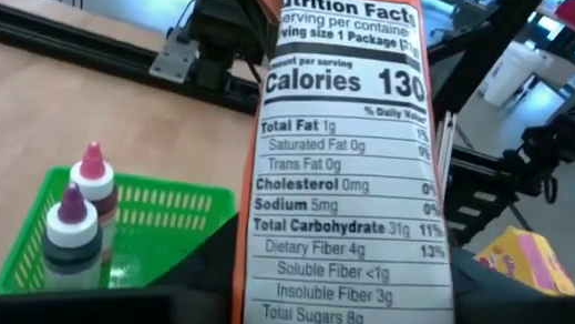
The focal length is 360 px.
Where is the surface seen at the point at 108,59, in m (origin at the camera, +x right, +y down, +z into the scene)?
(-0.250, -0.143, 0.488)

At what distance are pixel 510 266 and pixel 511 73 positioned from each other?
344.4 centimetres

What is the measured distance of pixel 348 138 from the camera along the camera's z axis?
0.223 ft

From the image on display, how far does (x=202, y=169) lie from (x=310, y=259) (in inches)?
14.72

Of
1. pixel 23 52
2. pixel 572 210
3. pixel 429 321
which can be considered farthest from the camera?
pixel 572 210

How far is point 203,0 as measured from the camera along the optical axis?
44.8 centimetres

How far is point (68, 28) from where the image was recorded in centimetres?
49.9

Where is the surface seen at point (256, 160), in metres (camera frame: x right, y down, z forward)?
(-0.006, 0.000, 0.070)

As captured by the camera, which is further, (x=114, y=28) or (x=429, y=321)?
(x=114, y=28)

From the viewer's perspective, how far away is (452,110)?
0.573 meters

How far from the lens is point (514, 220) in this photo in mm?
2180

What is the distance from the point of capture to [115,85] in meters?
0.477

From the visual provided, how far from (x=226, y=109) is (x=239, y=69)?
0.390 ft

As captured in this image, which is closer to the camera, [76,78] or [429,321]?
[429,321]

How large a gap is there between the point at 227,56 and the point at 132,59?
0.140 m

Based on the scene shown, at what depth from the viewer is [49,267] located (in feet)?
0.696

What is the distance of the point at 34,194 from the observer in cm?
31.7
